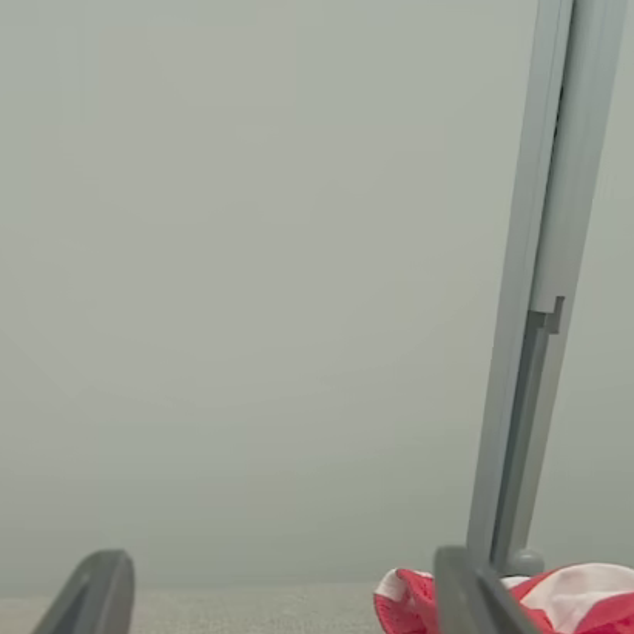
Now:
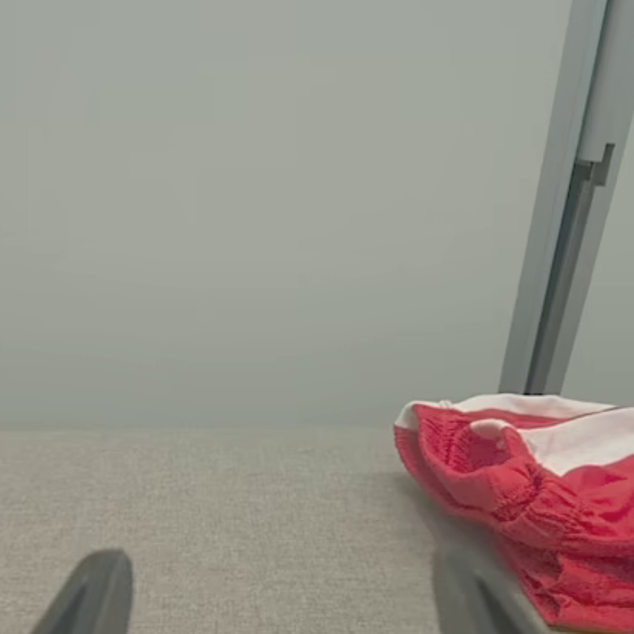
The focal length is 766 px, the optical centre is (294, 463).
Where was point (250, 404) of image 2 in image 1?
[224, 545]
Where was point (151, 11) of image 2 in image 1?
[124, 182]
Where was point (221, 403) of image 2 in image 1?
[195, 544]
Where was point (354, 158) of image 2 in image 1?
[319, 310]
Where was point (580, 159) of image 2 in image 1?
[533, 309]
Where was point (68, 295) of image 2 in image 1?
[42, 444]
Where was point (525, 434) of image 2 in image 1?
hidden
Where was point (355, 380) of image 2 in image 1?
[328, 518]
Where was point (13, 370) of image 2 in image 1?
out of view
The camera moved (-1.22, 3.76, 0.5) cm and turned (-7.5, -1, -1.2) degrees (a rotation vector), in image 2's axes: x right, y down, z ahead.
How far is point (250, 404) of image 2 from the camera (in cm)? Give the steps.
In image 1: (224, 545)
Lens distortion: small
Corrected for the turn = (224, 545) rotated by (7.5, 1, 1.2) degrees = (237, 443)
Disparity in y = 443 − 404 = 39 px
Pixels from centre = 443 − 463 = -20 px
Depth = (focal length × move down − pixels from centre × move ahead) / disparity = (766 × 3.76 − (-20) × 0.5) / 39 = (2880.16 − (-10)) / 39 = 2890.16 / 39 = 74.1 cm
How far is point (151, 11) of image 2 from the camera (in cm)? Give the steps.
In image 1: (124, 182)
Lens distortion: too large to triangulate
Depth by eye ≈ 56.9 cm
